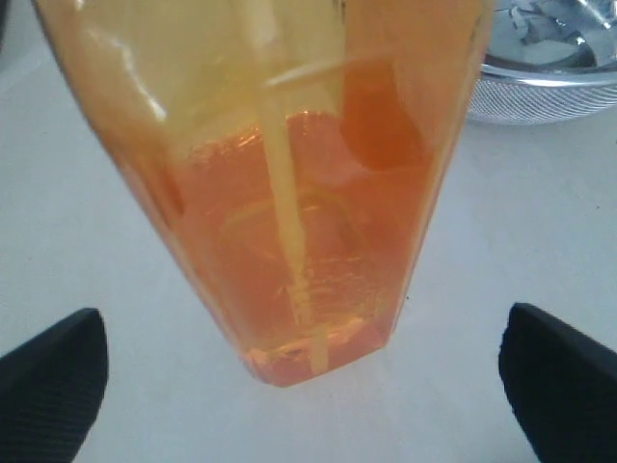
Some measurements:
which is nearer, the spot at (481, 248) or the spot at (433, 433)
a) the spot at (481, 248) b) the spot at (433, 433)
b

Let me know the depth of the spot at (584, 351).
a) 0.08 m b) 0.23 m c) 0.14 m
a

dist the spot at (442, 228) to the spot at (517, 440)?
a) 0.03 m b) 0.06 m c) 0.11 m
c

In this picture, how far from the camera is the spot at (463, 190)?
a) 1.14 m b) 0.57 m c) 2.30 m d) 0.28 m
d

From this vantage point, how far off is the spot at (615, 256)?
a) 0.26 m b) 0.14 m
a

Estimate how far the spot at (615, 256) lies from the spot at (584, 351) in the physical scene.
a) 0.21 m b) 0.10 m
a

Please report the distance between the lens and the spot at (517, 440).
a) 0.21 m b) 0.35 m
a

